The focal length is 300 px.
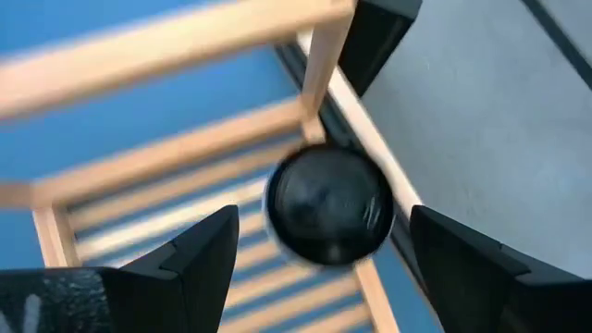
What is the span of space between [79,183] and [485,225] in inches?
49.49

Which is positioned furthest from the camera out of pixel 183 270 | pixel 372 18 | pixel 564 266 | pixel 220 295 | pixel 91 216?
pixel 564 266

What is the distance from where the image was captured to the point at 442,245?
3.36 inches

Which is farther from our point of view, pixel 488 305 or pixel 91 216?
pixel 91 216

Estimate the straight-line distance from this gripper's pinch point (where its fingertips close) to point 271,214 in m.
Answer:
0.029

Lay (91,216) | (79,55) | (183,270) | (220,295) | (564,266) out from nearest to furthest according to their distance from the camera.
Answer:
(183,270)
(220,295)
(79,55)
(91,216)
(564,266)

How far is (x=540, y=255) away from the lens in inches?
43.84

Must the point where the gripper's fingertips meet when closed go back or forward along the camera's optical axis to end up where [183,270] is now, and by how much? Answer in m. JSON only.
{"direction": "back", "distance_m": 0.047}

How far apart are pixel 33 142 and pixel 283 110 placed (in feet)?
0.757

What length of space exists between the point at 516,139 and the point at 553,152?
15.5cm

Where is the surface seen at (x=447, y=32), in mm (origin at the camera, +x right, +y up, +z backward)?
(621, 565, -1247)

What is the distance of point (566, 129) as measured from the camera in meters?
1.204

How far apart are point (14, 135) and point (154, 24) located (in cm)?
25.3

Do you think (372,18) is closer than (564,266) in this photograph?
Yes

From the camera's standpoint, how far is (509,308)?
0.207 feet

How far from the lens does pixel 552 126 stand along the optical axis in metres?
1.203

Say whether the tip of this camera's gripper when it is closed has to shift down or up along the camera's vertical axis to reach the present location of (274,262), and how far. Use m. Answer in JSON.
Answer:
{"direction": "down", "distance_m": 0.065}

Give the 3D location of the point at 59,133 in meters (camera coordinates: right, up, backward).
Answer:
(-0.221, 0.032, -0.275)

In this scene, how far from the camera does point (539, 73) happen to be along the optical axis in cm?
124.1

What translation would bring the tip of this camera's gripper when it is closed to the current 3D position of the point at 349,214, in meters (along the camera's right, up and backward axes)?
(0.011, -0.001, -0.017)

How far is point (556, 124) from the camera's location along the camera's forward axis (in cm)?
120.6

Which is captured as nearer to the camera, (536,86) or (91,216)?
(91,216)

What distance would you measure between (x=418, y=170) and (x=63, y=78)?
116.9 centimetres

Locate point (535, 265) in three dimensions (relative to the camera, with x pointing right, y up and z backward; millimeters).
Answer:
(51, -21, -65)

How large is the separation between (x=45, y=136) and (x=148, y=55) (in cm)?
23.3

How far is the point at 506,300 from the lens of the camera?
2.50 inches

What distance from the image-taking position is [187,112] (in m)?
0.286
